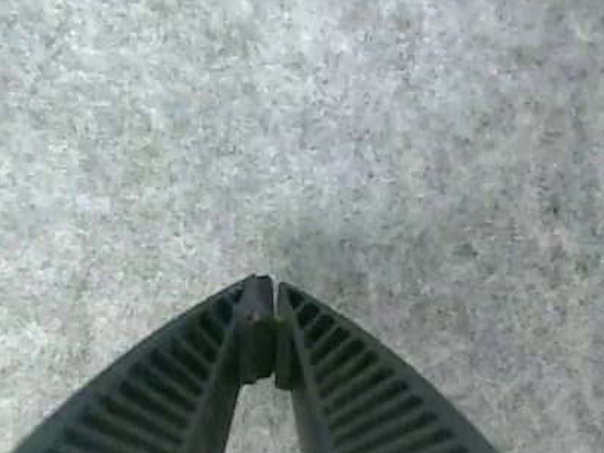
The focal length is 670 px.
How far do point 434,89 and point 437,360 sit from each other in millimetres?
54

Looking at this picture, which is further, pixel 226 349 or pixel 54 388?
pixel 54 388

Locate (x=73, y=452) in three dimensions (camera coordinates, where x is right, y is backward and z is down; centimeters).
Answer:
(-2.7, -8.3, 2.7)

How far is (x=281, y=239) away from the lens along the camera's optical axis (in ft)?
0.446

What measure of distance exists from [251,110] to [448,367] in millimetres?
64

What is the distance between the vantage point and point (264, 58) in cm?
13.7

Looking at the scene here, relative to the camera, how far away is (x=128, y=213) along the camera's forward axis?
5.42 inches

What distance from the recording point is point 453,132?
0.135m

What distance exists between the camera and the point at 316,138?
13.6 centimetres

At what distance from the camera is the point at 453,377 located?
13.4 centimetres

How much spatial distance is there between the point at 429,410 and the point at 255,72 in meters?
0.076

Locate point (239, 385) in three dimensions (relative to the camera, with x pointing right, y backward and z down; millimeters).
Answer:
(-10, -115, 26)

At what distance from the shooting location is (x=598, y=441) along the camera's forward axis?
13.2 centimetres

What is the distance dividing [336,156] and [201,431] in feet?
0.210

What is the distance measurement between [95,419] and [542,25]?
10.9 centimetres

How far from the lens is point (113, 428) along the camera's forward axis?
8.9 cm

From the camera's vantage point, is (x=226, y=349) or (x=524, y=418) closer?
(x=226, y=349)

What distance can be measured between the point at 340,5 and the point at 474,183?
1.78 inches

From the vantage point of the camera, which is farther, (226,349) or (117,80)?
(117,80)

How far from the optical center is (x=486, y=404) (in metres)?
0.133

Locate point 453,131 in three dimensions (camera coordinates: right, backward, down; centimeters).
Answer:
(3.0, -13.5, -1.9)
